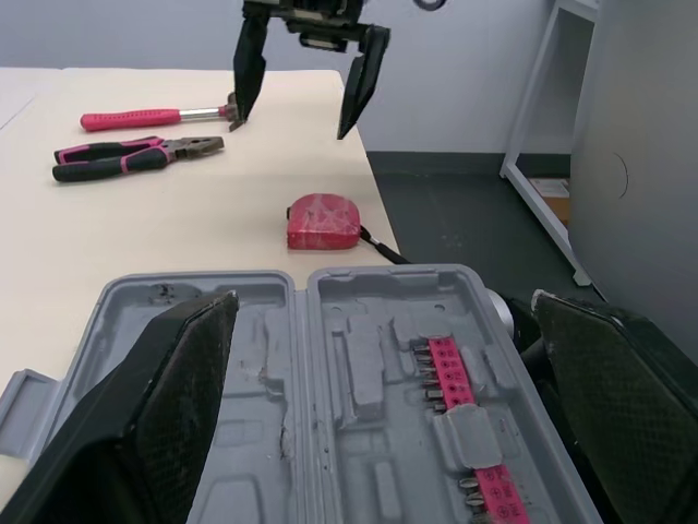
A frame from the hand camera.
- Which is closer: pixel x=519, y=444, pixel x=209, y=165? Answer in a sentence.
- Pixel x=519, y=444 is nearer the lens.
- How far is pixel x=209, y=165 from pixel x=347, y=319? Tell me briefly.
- 24.5 cm
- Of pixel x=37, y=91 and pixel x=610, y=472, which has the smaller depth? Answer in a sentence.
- It's pixel x=610, y=472.
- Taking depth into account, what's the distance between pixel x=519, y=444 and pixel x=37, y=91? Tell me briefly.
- Straight line: 65.3 cm.
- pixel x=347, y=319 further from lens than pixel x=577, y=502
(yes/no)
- Yes
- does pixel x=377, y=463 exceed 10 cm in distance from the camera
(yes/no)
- Yes
